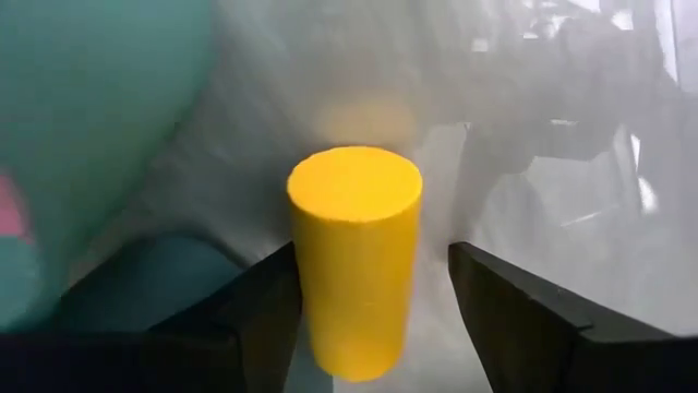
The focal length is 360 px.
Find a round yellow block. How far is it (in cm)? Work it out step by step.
Pixel: (354, 185)
Opposite edges: (297, 258), (412, 269)
Span in pixels = √((412 − 297)² + (269 − 258)²) = 116 px
Real span ≈ 2.7 cm
Distance = focal length × real span ÷ span in pixels = 360 × 2.7 ÷ 116 = 8.4 cm
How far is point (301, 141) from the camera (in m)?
0.099
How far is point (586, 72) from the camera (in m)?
0.080
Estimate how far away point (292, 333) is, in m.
0.090
